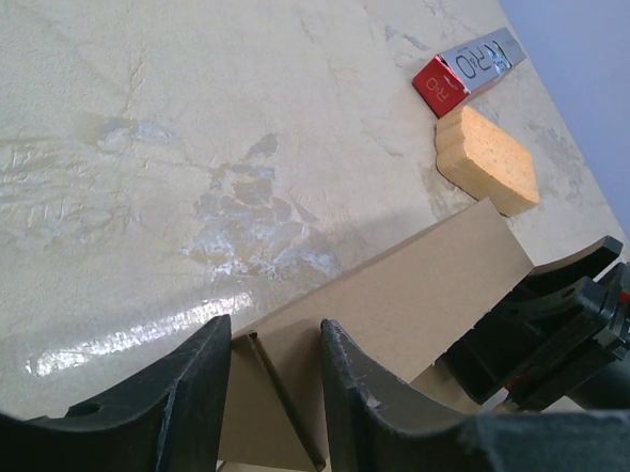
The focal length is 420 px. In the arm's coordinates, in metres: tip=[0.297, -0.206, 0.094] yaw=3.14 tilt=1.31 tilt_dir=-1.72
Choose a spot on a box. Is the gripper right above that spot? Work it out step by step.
Box: at (470, 68)
Spot straight below the gripper: (275, 328)
Error right in the picture: about 0.227 m
Error up in the picture: about 0.300 m
Picture right, in the arm's axes = (cos(yaw), sin(yaw)) = (cos(3.14), sin(3.14)) = (-1.000, 0.002)
Picture up, in the arm's axes = (-sin(yaw), cos(yaw)) = (-0.002, -1.000)
Move = error right * picture right + error up * picture up = 0.227 * (-1.000, 0.002) + 0.300 * (-0.002, -1.000) = (-0.228, -0.300) m
New position = tip + move = (0.297, -0.206) + (-0.228, -0.300) = (0.069, -0.506) m
Length of the move = sqrt((-0.228)^2 + (-0.300)^2) = 0.377 m
Lined up (within 0.02 m)? 0.377 >= 0.02, so no
